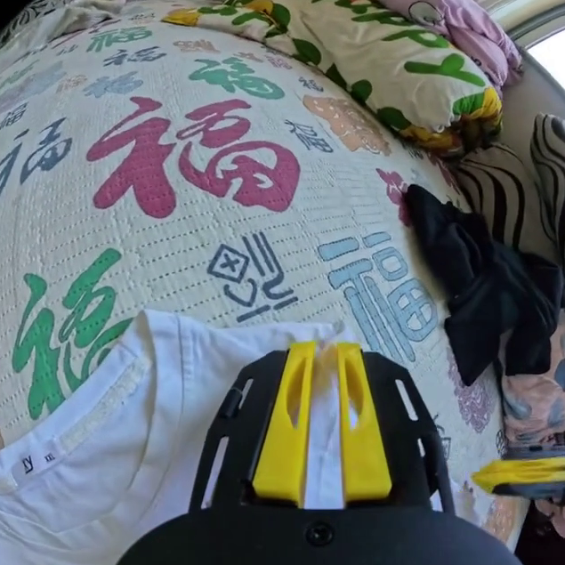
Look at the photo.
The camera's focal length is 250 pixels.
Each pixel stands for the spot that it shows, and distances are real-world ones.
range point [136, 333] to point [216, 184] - 178 millimeters
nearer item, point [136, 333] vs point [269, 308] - point [136, 333]
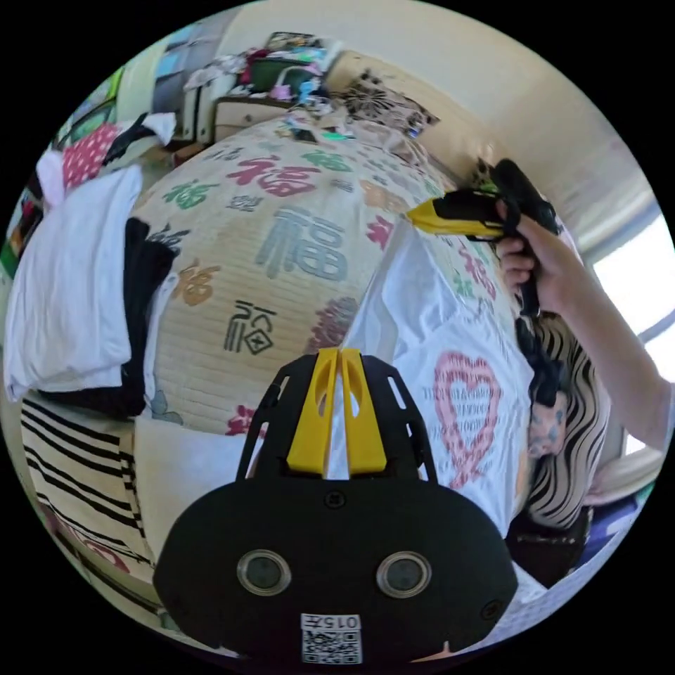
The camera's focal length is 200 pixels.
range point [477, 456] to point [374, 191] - 865 millimeters
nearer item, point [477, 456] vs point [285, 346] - point [285, 346]
